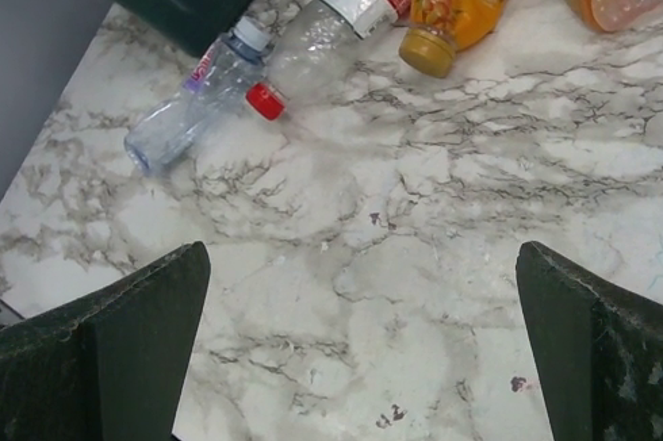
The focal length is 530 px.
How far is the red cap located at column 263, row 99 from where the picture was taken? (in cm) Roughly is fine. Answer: 44 cm.
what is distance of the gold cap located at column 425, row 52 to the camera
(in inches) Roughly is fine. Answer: 15 in.
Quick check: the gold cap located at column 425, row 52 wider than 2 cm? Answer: Yes.
